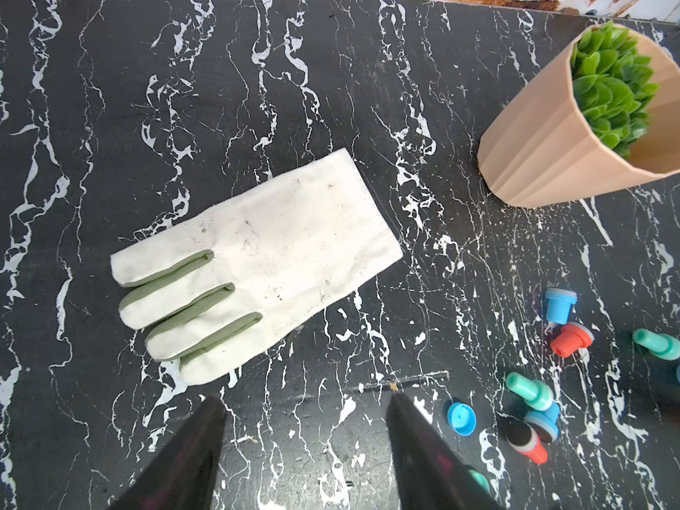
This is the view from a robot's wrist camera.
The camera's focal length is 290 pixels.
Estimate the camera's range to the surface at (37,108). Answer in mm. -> Estimated at 239 mm.
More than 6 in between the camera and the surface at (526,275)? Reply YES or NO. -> YES
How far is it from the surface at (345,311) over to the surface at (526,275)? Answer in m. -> Around 0.223 m.
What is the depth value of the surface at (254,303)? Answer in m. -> Depth: 0.256 m.
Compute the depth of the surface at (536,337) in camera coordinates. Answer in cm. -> Roughly 34.6 cm from the viewpoint.
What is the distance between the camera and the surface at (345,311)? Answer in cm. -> 28.9 cm or so.
